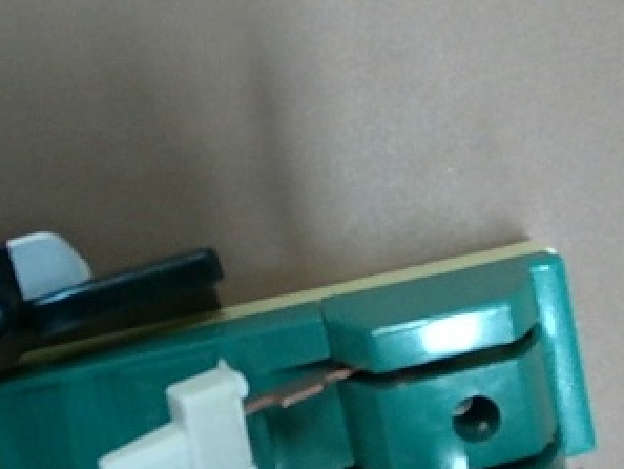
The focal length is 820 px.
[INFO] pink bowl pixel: Pink bowl not found
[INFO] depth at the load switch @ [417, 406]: 15 cm
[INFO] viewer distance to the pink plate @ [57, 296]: Not in this picture
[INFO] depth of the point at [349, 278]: 19 cm
